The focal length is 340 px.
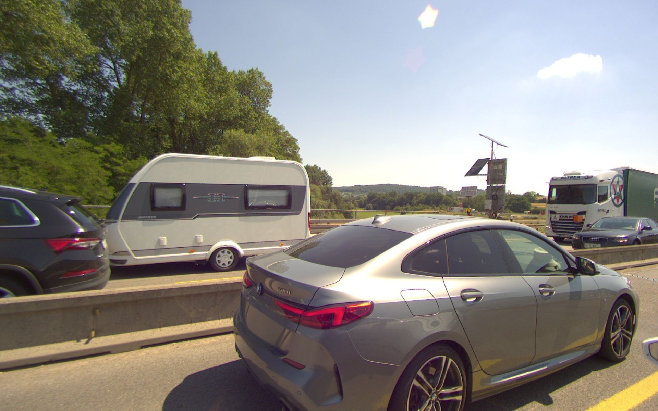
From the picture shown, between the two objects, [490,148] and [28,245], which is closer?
[28,245]

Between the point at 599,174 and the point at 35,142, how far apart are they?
36.2 m

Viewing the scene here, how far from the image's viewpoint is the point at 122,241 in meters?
4.12

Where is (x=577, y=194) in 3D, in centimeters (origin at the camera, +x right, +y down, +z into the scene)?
(1218, -67, 1672)

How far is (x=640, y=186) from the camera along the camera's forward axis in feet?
62.5

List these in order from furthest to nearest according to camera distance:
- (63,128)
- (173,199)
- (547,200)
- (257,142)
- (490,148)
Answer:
(257,142) → (63,128) → (490,148) → (547,200) → (173,199)

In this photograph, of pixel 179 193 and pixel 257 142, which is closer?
pixel 179 193

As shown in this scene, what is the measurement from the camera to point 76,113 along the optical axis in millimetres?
31033

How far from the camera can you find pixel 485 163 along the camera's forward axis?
23.4 m

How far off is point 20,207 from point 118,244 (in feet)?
3.24

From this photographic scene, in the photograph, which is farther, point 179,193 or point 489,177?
point 489,177

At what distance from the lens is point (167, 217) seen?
6.96 meters

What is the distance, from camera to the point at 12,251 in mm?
3469

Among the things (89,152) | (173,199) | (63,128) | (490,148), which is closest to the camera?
(173,199)

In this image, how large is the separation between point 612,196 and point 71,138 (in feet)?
120

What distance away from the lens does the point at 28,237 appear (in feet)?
11.7

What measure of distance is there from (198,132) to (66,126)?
17.2 m

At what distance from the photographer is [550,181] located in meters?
18.4

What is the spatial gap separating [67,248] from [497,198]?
77.4 ft

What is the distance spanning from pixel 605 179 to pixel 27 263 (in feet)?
72.2

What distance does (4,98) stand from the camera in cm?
3131

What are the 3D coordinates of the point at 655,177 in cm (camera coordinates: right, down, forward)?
(1931, -177, 2011)

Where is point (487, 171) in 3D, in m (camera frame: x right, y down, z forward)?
(10.51, -2.36, 22.76)
